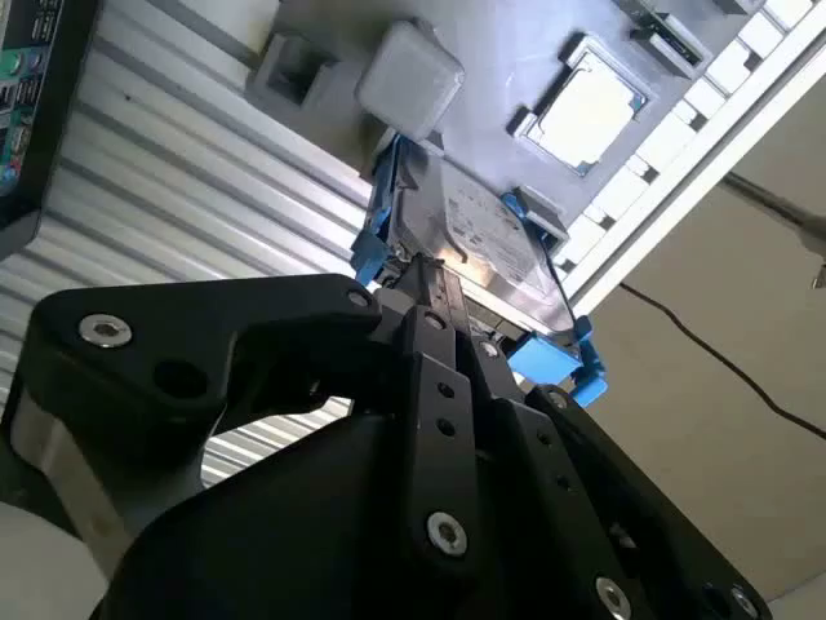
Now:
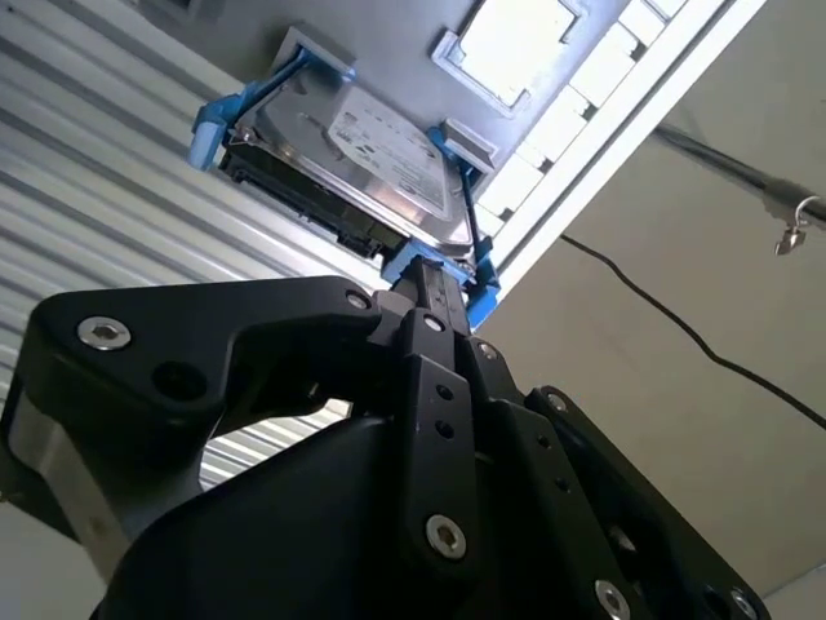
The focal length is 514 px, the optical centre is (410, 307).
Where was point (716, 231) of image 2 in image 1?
[734, 238]
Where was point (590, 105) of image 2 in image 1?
[653, 170]
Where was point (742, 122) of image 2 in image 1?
hidden
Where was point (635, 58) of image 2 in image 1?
[696, 129]
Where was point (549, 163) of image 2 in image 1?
[610, 220]
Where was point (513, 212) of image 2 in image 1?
[574, 264]
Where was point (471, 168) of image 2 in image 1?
[546, 233]
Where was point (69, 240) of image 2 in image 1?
hidden
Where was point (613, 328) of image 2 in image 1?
[632, 334]
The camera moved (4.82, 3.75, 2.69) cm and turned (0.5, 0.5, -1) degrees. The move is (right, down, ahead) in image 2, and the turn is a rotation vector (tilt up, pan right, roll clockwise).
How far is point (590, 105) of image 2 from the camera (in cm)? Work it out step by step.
Same point in image 1: (653, 170)
Lens distortion: small
Corrected for the turn = (653, 170) rotated by (-0.5, -0.5, 1) degrees = (649, 180)
Disparity in y = 180 − 105 = 75 px
Pixels from centre = 180 − 307 = -127 px
Depth = (focal length × move down − pixels from centre × move ahead) / disparity = (514 × 3.75 − (-127) × 2.69) / 75 = (1927.5 − (-341.63)) / 75 = 2269.13 / 75 = 30.3 cm
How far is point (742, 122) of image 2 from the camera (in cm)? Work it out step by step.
Same point in image 1: hidden, so can't triangulate
Depth ≈ 107.4 cm
